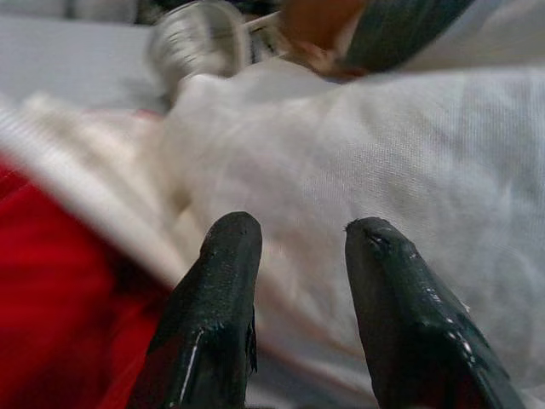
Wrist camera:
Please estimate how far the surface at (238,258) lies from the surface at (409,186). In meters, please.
Somewhere around 0.079m.
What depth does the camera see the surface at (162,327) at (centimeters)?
That's 6.1cm.
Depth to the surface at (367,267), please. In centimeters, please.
8.0cm from the camera.
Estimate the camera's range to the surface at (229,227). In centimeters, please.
The surface at (229,227) sits about 8.7cm away.
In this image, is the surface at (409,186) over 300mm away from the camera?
no
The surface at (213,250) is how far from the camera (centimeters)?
The camera is 7.5cm from the surface at (213,250).
